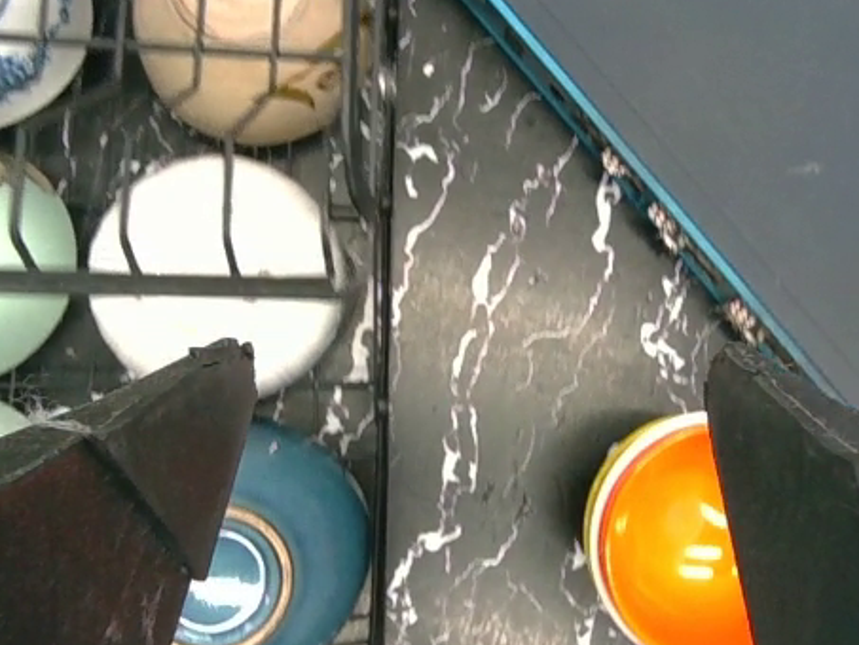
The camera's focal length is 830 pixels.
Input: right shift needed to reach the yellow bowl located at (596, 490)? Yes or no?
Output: Yes.
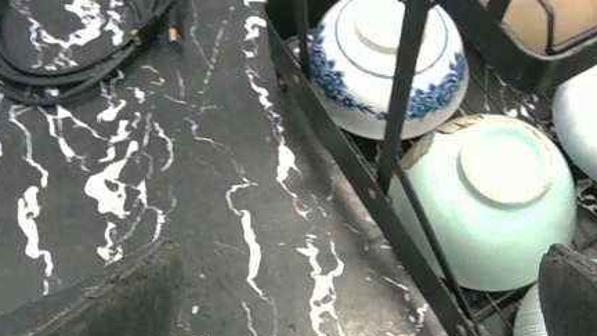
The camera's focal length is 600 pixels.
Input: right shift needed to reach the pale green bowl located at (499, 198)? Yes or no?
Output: Yes.
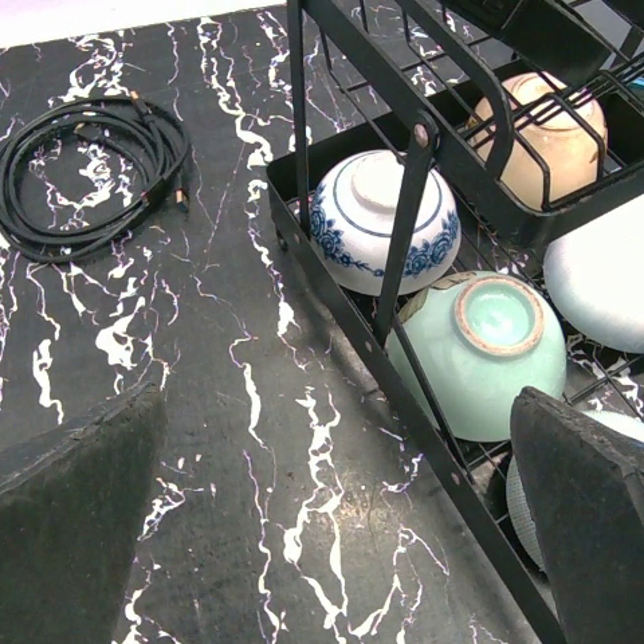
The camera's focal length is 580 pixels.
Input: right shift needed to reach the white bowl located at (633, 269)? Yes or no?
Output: Yes.
